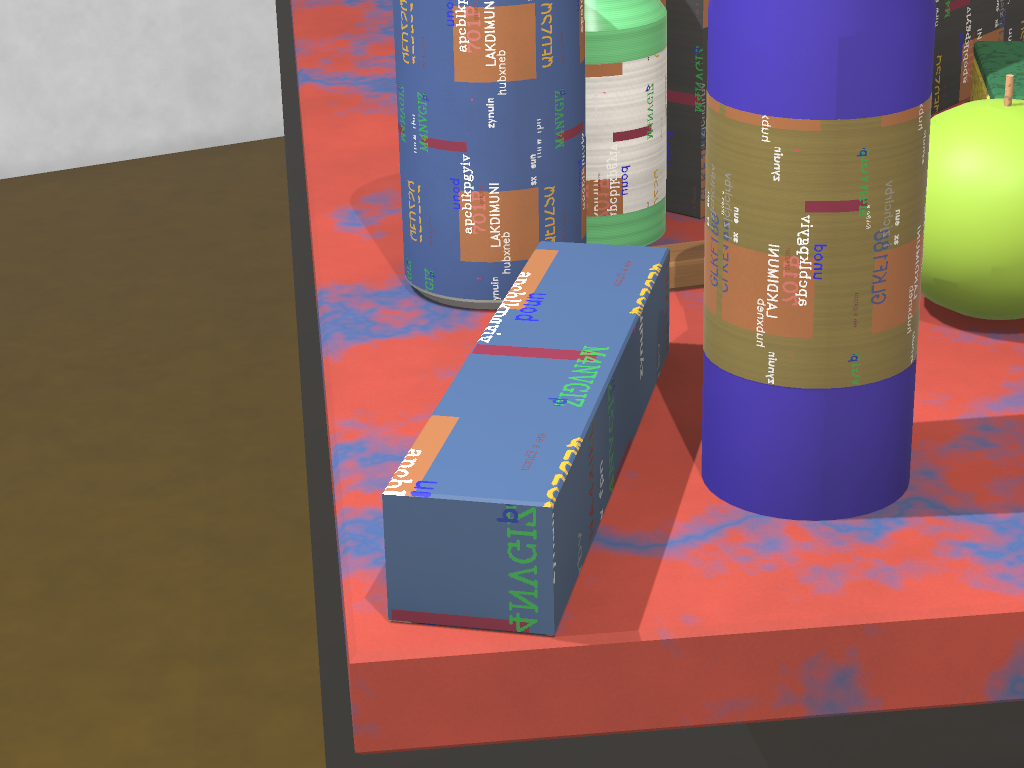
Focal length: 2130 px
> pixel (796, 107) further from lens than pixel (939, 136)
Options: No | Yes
No
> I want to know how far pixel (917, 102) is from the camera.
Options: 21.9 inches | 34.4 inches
21.9 inches
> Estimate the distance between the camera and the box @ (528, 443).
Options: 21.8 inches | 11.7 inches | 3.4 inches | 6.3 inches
21.8 inches
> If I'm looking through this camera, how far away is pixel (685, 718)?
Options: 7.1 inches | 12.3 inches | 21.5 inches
21.5 inches
